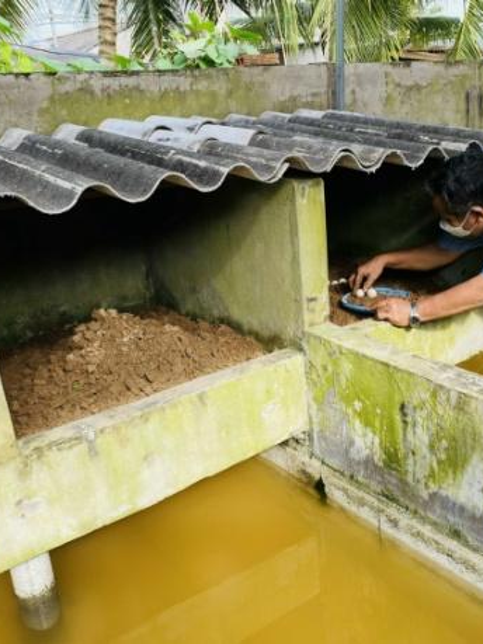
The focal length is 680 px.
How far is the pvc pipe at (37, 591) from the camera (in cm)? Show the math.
Edges: (28, 560), (46, 630)
True span ≈ 33.1 cm
Span in pixels = √((46 - 28)² + (630 - 560)²) = 72 px
Depth = focal length × true span / span in pixels = 680 × 33.1 / 72 = 312.6 cm
